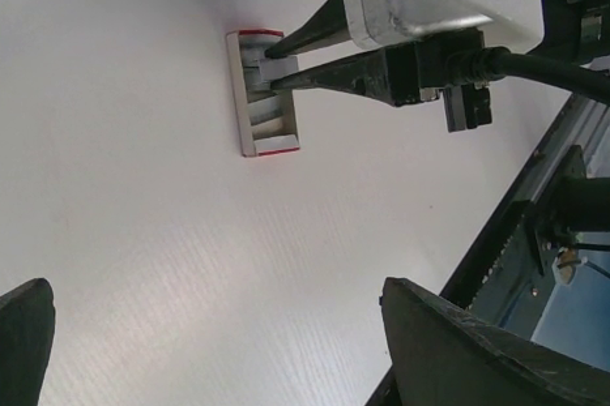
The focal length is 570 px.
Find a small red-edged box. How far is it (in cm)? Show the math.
Position in the image: (264, 106)
Edges: (259, 30), (275, 153)
Span in pixels = √((275 - 259)² + (153 - 30)²) = 124 px
True span ≈ 6.8 cm
Distance from the camera = focal length · true span / span in pixels = 570 · 6.8 / 124 = 31.3 cm
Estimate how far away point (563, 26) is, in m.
0.203
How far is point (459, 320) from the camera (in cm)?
10.9
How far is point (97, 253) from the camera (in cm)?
25.1
